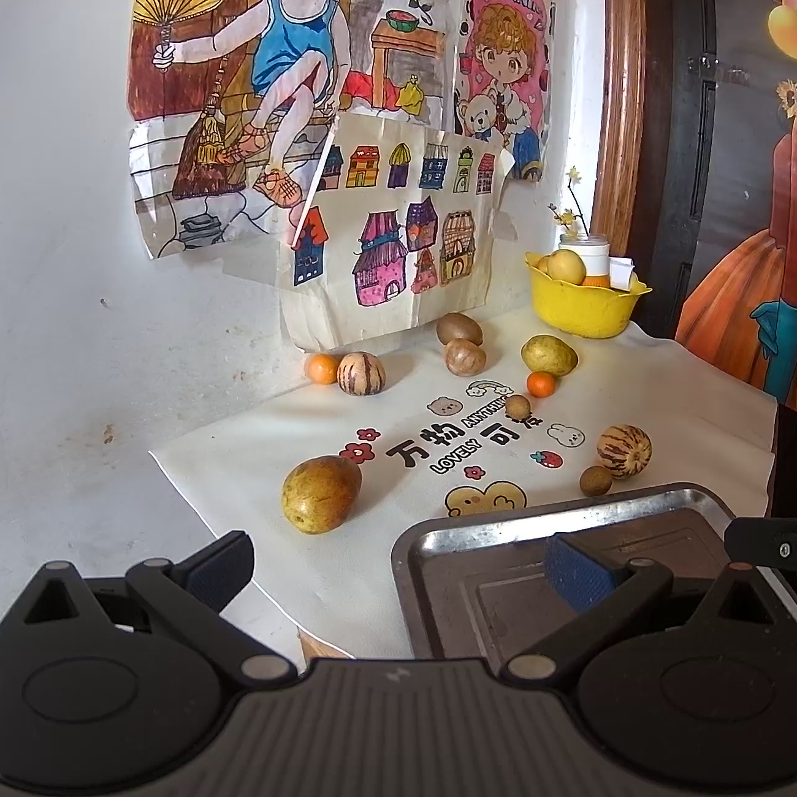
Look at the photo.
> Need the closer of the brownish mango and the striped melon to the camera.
The brownish mango, by the look of it.
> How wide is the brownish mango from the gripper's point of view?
About 52 mm.
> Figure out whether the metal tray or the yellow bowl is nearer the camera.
The metal tray, by the look of it.
